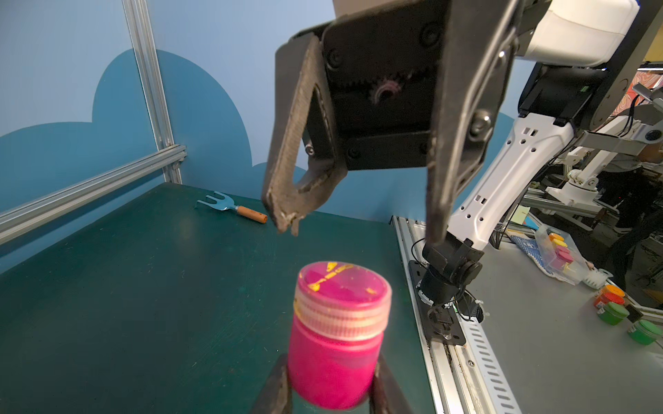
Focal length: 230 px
1. Depth of the lid located at (343, 297) from the viewer?
Close to 7.4 cm.
2. quick q: the surface at (590, 114) under 20 cm from the cam?
no
3. I want to know how far the surface at (388, 29) is from the camera.
The surface at (388, 29) sits about 9.7 cm away.
4. Find out if the surface at (448, 47) is farther than 20 cm from the camera
no
5. What's the distance from my viewpoint to the surface at (596, 302)?
54.5 cm, roughly.
6. How far back from the lens is the surface at (117, 172)?
The surface at (117, 172) sits about 51.8 cm away.
7. How far does the surface at (226, 53) lie from the point of view of this shot?
Roughly 54.4 cm.
